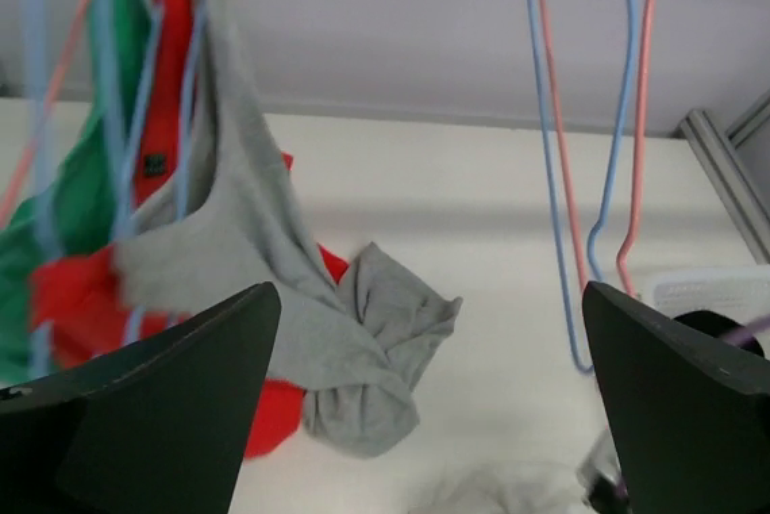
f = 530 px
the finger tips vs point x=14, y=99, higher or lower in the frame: lower
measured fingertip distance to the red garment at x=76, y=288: 0.142 m
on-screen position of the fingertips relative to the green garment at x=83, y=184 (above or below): below
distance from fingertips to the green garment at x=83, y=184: 0.270 m
